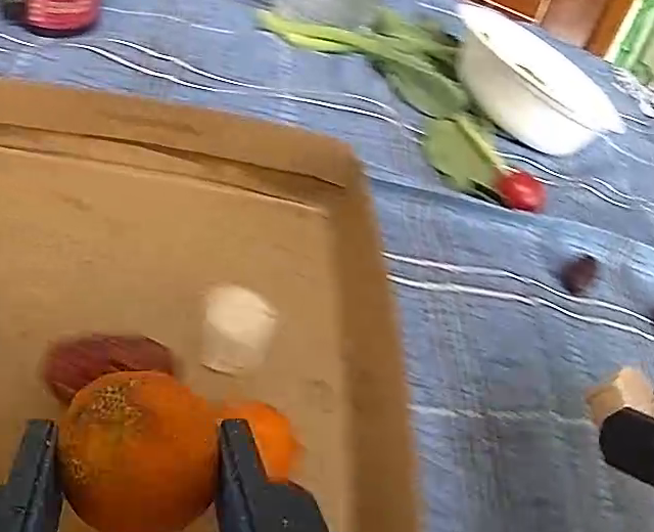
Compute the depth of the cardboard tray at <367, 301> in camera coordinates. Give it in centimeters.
25.8 centimeters
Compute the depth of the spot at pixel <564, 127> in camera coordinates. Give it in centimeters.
41.9 centimeters
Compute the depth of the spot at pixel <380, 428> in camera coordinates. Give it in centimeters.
22.1 centimeters
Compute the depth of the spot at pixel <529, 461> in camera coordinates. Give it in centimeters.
26.3 centimeters
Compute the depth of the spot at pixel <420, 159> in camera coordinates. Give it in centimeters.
38.1 centimeters
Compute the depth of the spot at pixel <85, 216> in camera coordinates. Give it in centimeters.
25.9 centimeters
